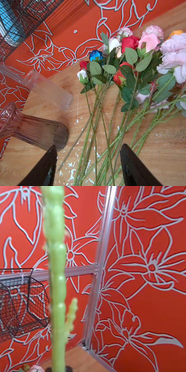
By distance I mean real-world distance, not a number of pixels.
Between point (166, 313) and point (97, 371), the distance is 14.4 inches.
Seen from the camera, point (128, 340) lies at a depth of 32.9 inches.
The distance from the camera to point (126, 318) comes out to 32.5 inches.
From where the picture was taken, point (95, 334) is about 38.0 inches away.
